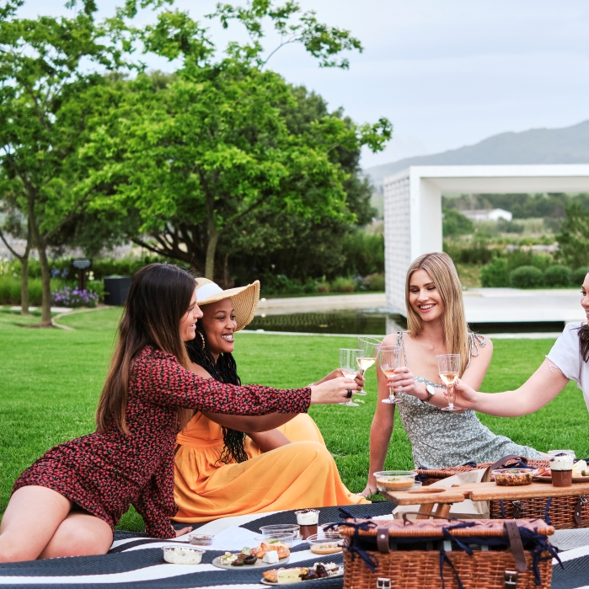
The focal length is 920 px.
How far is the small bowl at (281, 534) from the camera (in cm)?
400.4
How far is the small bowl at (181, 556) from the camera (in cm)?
373.2
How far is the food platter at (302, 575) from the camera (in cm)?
346.7
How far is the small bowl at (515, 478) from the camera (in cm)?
348.0
